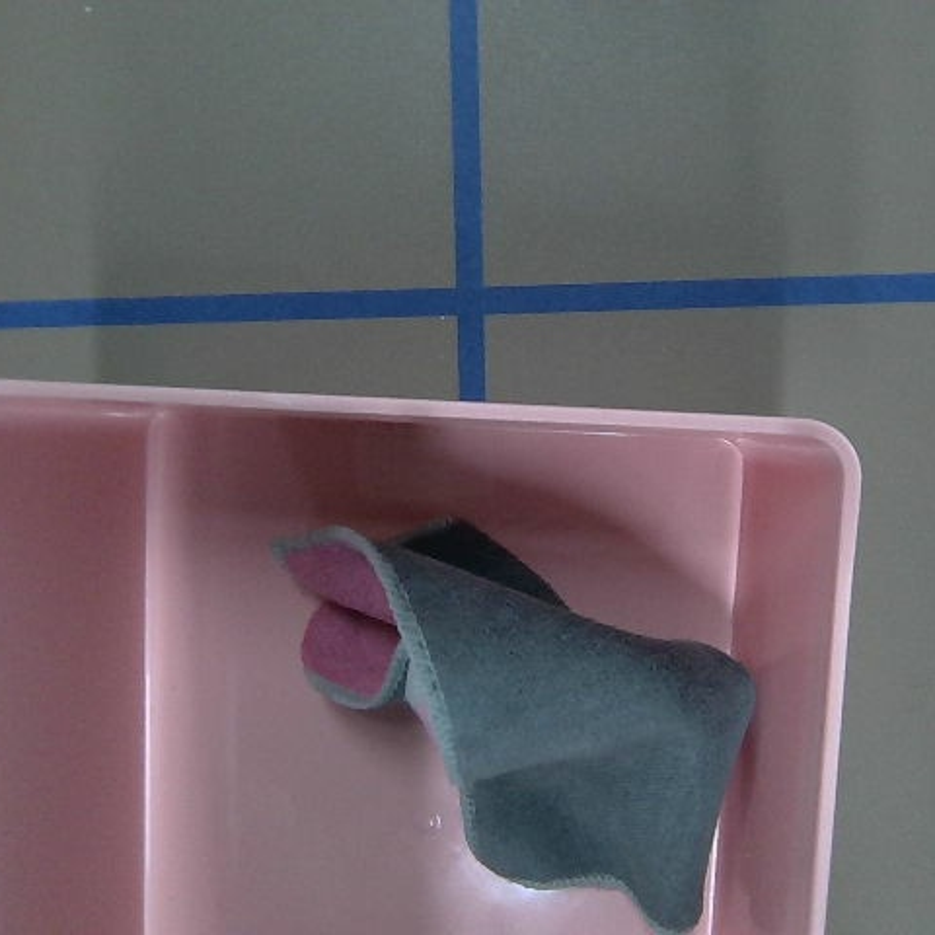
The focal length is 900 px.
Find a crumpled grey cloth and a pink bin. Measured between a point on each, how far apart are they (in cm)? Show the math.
Crumpled grey cloth: at (560, 741), depth ~ 27.7 cm
Pink bin: at (30, 641), depth ~ 27.9 cm
Difference across the image ~ 16.7 cm
Depth difference = 27.9 - 27.7 = 0.2 cm
Straight-line distance = sqrt(difference across the image**2 + depth difference**2) = sqrt(16.7**2 + 0.2**2) = 16.7 cm
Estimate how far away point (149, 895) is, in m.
0.36
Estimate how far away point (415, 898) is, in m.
0.35
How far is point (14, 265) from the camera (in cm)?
33.8
